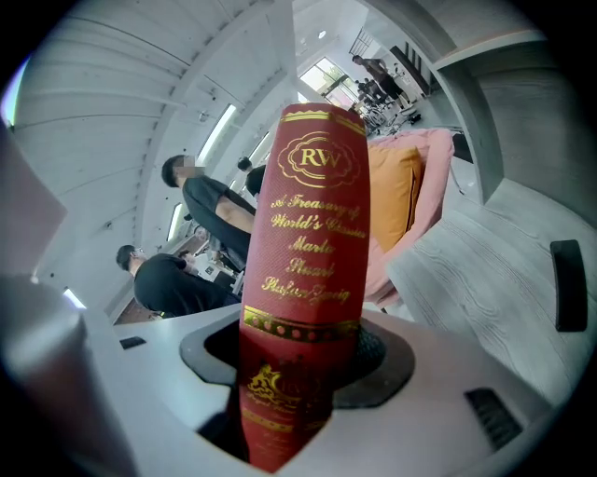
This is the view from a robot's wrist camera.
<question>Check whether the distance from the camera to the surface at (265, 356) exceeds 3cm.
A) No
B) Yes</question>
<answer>B) Yes</answer>
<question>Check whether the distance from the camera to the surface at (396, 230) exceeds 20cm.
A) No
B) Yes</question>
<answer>B) Yes</answer>
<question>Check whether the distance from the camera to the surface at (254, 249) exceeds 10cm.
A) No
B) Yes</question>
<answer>A) No</answer>
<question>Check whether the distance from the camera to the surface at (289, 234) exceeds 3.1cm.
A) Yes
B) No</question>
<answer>A) Yes</answer>
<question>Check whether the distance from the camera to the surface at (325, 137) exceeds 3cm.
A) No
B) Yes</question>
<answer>B) Yes</answer>
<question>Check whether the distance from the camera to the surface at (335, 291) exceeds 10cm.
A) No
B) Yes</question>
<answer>A) No</answer>
